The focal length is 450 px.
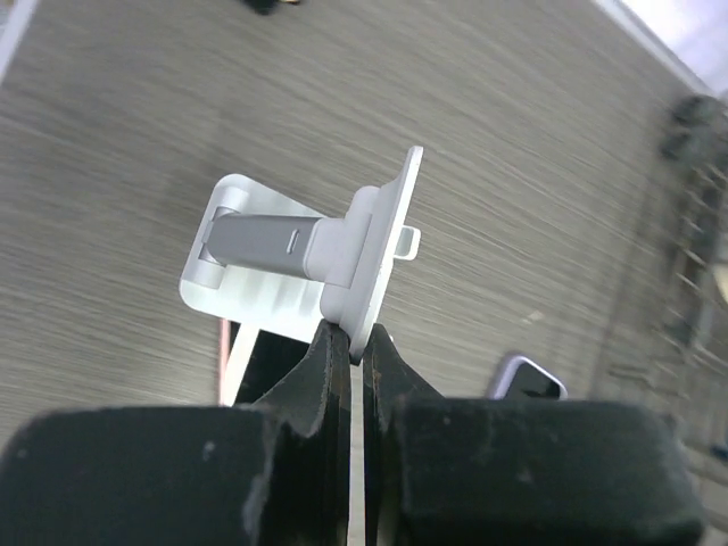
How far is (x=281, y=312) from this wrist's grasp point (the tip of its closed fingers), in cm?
8.4

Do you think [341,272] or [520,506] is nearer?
[520,506]

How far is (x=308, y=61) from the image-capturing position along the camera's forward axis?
0.32 m

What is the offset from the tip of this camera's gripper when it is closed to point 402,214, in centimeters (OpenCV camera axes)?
(1.3, -3.5, -2.8)

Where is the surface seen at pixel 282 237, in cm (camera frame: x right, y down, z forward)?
(-3.0, -1.4, 16.2)

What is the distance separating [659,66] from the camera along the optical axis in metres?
0.49

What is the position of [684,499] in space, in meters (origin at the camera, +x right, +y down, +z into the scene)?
(0.022, 0.015, 0.030)

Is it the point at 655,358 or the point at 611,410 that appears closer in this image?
the point at 611,410

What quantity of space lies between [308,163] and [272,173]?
28 millimetres

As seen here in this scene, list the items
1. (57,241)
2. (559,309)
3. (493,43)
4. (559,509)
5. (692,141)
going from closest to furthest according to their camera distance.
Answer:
(559,509) < (57,241) < (493,43) < (559,309) < (692,141)

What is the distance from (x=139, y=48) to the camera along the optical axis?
0.906 feet

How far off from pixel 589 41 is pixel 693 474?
503mm

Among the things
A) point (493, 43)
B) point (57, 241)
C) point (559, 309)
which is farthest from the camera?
point (559, 309)

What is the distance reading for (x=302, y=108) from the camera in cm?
32.1

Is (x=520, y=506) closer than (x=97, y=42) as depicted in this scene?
Yes

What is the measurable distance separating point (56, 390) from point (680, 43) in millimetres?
701

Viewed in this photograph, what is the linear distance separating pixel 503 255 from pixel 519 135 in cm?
11.2

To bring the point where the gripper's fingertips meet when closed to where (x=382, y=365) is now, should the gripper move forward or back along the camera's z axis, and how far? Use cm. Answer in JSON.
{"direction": "back", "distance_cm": 4.9}

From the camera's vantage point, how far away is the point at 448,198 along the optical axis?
0.38 metres

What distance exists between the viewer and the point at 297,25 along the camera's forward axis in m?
0.32

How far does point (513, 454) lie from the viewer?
0.105 feet

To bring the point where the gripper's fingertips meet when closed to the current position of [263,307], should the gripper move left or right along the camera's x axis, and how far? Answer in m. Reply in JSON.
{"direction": "left", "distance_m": 0.046}

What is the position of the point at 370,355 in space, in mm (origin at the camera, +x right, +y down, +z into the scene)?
(1, 20, 109)

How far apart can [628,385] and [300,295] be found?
0.41 m

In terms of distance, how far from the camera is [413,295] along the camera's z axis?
1.182ft

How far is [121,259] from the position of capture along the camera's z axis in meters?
0.27

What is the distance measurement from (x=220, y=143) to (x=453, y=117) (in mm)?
195
